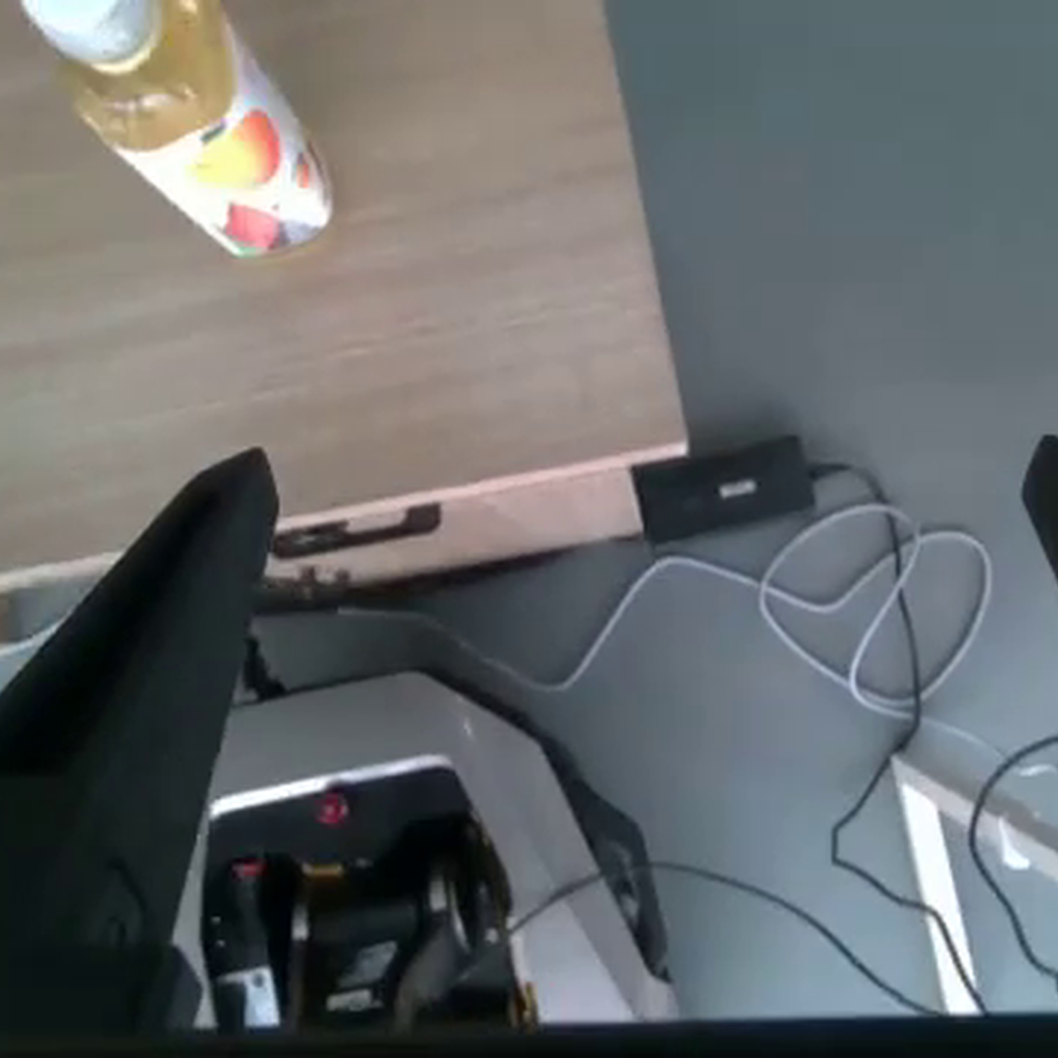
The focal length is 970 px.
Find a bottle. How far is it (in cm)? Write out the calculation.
Location: (177, 98)
Edges: (117, 154), (253, 60)
Apparent span = √((253 - 117)² + (154 - 60)²) = 165 px
Actual span ≈ 6.4 cm
Distance = focal length × actual span / apparent span = 970 × 6.4 / 165 = 37.6 cm
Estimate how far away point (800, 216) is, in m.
1.213
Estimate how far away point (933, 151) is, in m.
1.218
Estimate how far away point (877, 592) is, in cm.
117.6
